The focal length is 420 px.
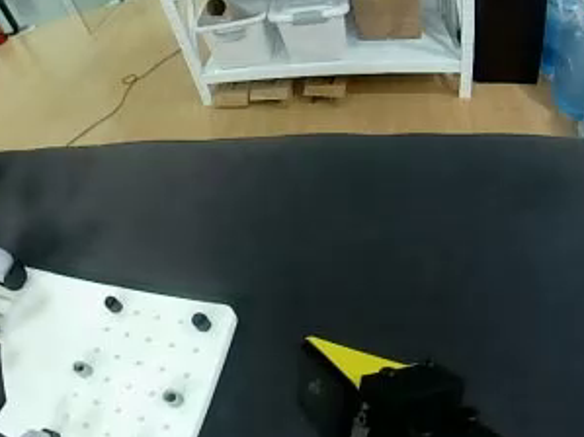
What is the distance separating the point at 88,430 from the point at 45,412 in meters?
0.044

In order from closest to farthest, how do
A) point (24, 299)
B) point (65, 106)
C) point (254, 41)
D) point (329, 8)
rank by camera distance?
1. point (24, 299)
2. point (329, 8)
3. point (254, 41)
4. point (65, 106)

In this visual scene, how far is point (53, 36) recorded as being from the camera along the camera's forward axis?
9.663ft

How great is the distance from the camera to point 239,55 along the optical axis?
159.0 cm

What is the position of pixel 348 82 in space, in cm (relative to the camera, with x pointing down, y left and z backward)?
(-57.3, -26.8, -172.1)

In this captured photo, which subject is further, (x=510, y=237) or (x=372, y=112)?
(x=372, y=112)

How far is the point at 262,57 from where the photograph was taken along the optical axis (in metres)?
1.586

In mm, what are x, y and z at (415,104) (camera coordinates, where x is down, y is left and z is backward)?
(-436, -513, -1565)

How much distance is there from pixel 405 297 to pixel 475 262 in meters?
0.065

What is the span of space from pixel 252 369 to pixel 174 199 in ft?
0.624

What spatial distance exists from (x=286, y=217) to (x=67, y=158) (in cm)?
30.9

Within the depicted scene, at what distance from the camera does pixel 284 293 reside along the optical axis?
0.308 meters

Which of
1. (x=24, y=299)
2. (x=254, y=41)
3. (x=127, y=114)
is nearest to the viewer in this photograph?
(x=24, y=299)

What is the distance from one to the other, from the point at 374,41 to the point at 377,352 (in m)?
1.592

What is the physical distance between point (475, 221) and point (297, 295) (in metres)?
0.160

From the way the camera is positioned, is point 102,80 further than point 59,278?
Yes

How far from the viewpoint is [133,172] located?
0.426 metres

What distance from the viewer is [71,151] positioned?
0.477 m

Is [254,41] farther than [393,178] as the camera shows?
Yes

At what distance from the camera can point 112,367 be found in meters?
0.274

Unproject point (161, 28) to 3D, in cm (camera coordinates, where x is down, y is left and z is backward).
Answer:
(-129.1, 81.8, -246.9)

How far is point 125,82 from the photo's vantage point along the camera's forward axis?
2.081 m

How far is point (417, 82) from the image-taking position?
1650mm
